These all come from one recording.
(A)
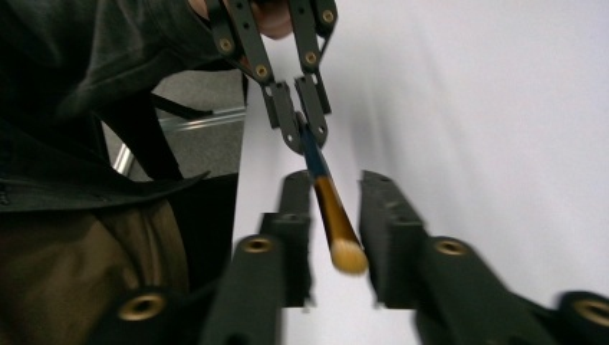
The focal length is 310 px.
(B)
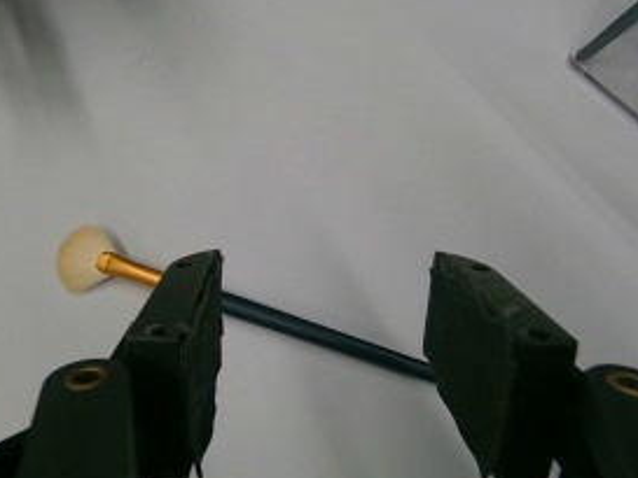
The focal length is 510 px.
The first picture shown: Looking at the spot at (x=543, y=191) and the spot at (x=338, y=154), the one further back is the spot at (x=338, y=154).
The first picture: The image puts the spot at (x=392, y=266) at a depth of 3 in.
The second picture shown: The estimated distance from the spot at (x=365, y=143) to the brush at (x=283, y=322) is 3 in.
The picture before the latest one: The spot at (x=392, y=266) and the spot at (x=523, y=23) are 15 in apart.
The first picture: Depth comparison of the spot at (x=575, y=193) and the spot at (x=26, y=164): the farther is the spot at (x=26, y=164).
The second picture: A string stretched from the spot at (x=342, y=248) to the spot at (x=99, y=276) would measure 4 in.
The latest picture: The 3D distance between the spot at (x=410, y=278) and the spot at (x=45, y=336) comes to 5 in.
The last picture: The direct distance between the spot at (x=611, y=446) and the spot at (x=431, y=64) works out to 8 in.
